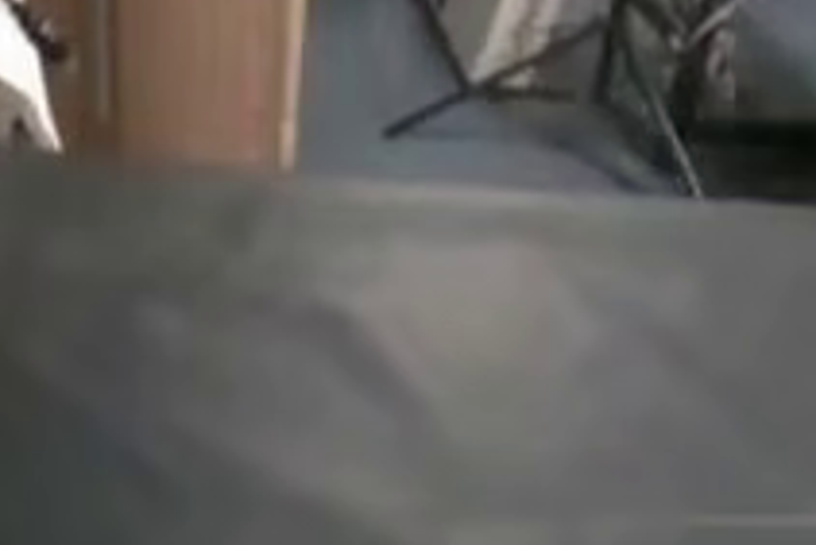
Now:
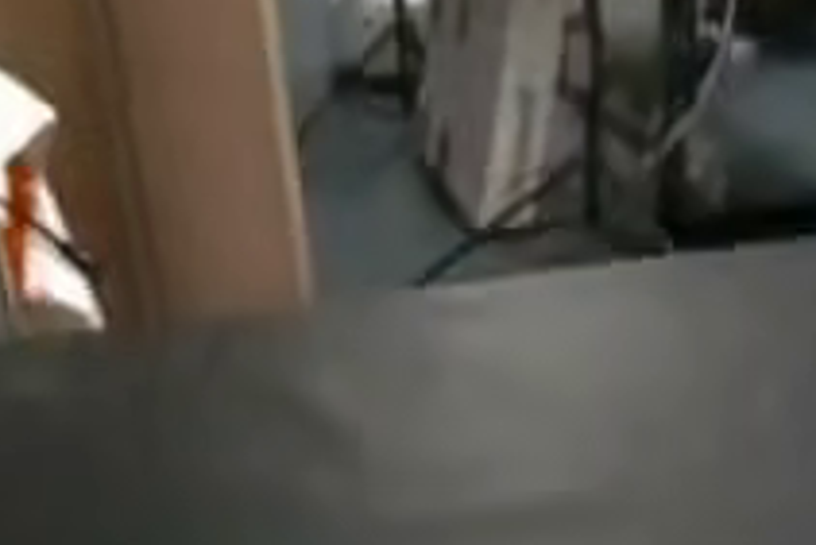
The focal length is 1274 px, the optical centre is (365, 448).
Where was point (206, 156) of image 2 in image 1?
out of view
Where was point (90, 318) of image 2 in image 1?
[36, 111]
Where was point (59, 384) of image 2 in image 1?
out of view
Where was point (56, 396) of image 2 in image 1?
out of view
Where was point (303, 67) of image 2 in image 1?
out of view
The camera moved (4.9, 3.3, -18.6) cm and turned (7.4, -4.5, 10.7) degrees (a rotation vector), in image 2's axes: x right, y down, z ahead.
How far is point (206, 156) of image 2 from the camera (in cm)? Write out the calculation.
In image 1: out of view, so can't triangulate
Estimated depth ≈ 167.4 cm
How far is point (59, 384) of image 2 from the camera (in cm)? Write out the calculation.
In image 1: out of view, so can't triangulate
Estimated depth ≈ 55.9 cm
